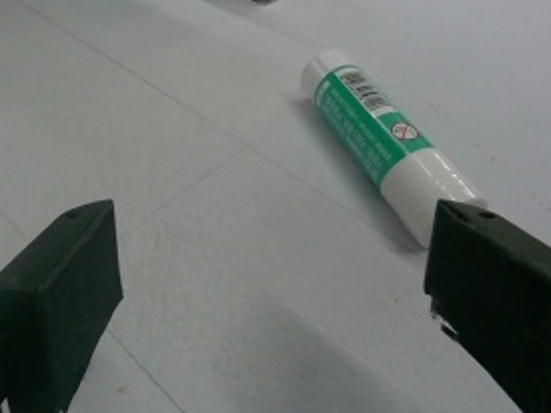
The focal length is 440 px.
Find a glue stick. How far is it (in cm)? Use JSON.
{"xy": [415, 177], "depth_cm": 15.0}
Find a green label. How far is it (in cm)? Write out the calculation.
Position in the image: (379, 137)
Endpoints: (343, 138), (389, 103)
Size in pixels = sqrt((389 - 343)^2 + (138 - 103)^2) = 58 px
Actual size: about 2.2 cm
Distance from the camera = focal length * actual size / size in pixels = 440 * 2.2 / 58 = 16.7 cm
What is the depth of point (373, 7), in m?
0.280
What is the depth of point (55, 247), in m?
0.077
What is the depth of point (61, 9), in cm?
26.7
